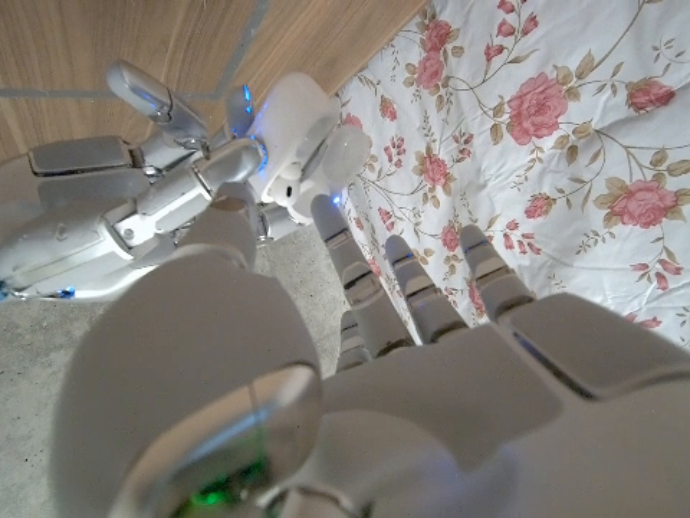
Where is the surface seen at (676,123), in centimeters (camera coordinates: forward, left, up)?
(35.3, -37.5, 14.1)

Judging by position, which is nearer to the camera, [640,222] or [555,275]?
[640,222]

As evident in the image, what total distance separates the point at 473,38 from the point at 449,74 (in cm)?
5.7

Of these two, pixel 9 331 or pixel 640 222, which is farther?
pixel 9 331

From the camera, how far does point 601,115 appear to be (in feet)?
1.33

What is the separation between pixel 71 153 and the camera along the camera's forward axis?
0.19m

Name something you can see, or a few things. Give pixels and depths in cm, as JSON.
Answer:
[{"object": "floral curtain", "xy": [623, 158], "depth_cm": 39.7}]

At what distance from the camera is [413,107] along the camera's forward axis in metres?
0.61

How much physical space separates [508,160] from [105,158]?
510mm

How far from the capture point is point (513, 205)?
1.689 ft

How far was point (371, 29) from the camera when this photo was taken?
20.37 inches

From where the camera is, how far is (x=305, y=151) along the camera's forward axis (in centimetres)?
15.8

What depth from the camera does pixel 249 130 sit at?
0.17 meters

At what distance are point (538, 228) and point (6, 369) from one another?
0.87 m

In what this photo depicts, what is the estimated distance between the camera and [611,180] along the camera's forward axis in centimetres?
40.9

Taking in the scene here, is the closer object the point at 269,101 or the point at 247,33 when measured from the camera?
the point at 269,101

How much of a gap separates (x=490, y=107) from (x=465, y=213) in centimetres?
16.7

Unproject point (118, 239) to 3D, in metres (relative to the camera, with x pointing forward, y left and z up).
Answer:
(0.147, 0.101, 0.008)
